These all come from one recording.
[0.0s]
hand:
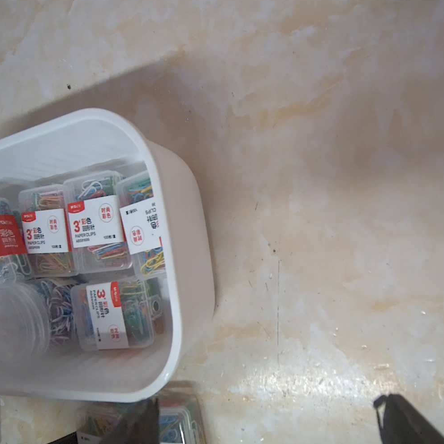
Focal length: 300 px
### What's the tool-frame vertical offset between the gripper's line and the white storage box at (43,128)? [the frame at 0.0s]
69 mm up

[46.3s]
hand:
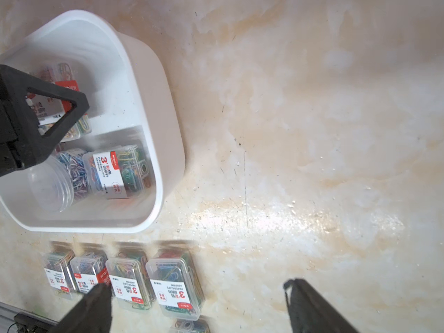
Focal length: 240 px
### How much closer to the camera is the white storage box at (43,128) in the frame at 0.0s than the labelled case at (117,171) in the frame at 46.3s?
60 mm

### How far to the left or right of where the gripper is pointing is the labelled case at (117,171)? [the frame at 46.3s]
84 mm left

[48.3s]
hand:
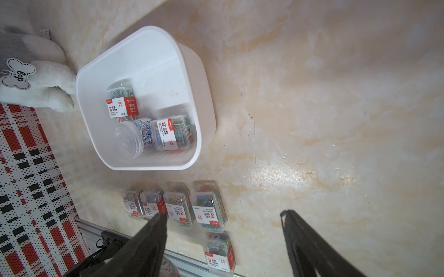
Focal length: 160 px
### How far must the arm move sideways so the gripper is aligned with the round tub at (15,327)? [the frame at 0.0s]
194 mm left

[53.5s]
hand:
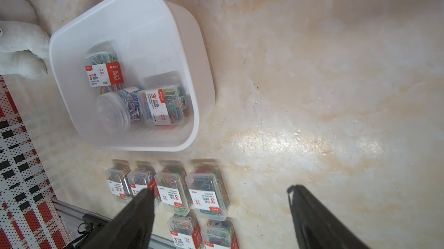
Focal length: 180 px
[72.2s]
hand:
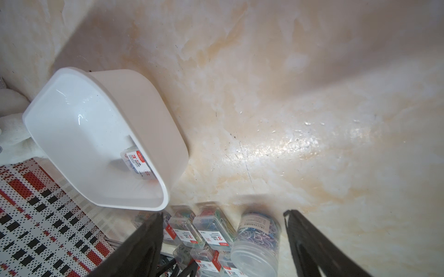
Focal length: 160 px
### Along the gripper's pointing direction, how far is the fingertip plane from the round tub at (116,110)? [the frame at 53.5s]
Roughly 157 mm

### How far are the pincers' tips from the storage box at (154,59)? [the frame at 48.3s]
Roughly 257 mm

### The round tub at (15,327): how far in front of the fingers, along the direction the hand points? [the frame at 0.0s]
Roughly 117 mm

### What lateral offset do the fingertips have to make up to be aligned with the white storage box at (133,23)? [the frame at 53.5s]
127 mm left

